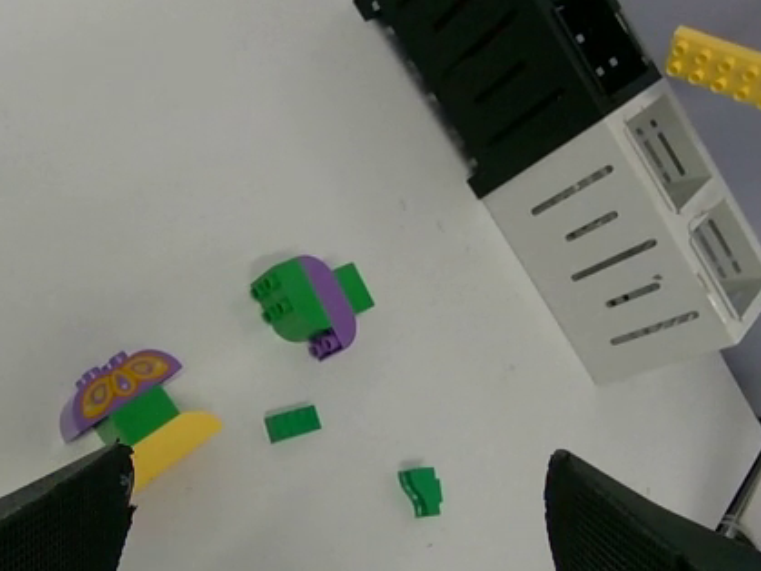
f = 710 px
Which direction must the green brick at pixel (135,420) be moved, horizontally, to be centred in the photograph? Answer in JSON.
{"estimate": "right"}

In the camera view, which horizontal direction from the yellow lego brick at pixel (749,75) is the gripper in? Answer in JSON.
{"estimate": "left"}

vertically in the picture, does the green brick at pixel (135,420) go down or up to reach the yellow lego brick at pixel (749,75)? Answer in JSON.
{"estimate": "up"}

